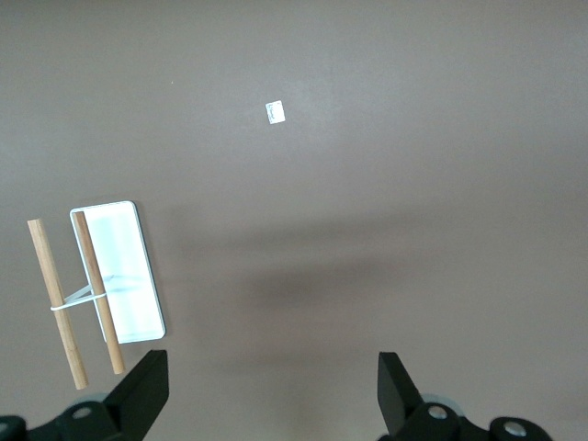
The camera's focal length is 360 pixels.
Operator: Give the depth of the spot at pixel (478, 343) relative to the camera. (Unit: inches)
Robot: 23.5
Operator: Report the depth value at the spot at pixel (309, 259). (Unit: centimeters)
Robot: 57.8
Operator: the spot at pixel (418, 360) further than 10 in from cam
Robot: yes
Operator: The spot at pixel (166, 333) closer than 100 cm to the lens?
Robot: yes
